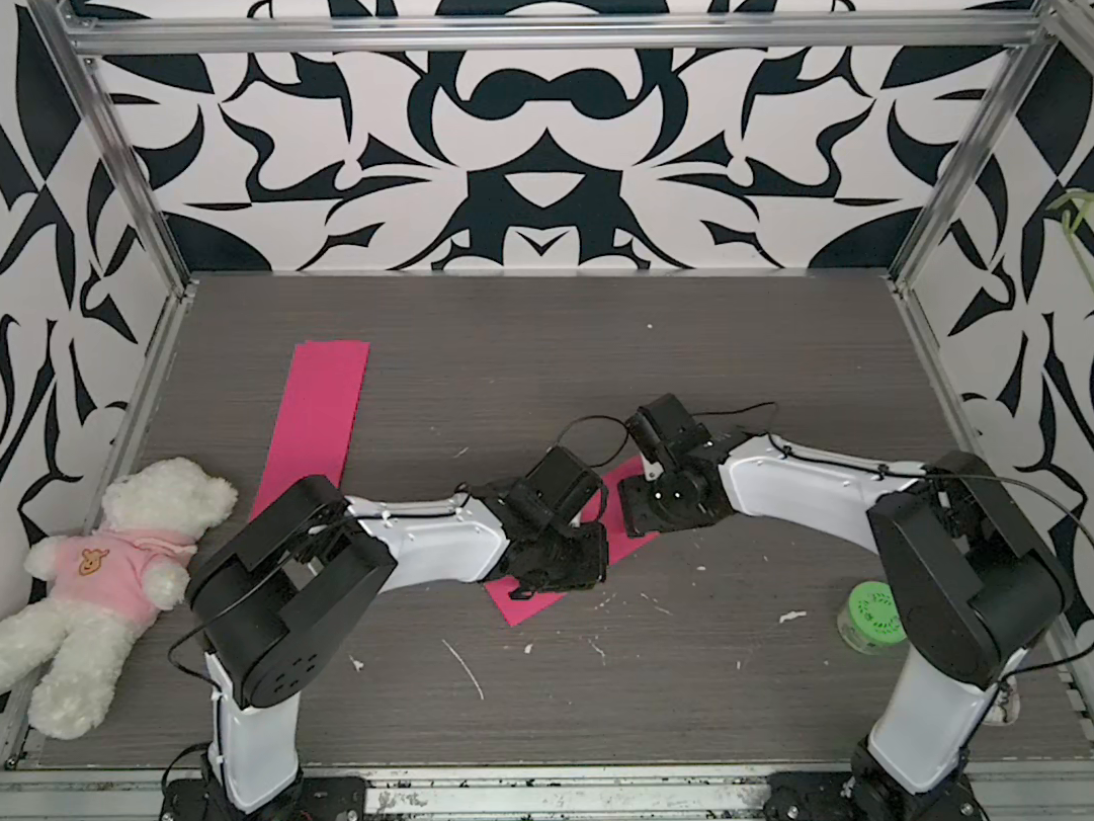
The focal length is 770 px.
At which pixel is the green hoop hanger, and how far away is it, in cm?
(1065, 204), 90.9 cm
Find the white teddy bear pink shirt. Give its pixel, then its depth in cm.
(105, 582), 83.1 cm
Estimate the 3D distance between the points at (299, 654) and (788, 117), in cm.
93.3
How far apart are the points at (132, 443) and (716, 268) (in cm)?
93.5
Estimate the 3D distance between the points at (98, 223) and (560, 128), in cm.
64.8
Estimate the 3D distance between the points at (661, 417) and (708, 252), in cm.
54.4
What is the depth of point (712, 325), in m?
1.19
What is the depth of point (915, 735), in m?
0.61
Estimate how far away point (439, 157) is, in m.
1.10
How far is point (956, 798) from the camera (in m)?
0.76
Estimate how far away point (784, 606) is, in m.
0.88
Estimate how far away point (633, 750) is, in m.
0.80
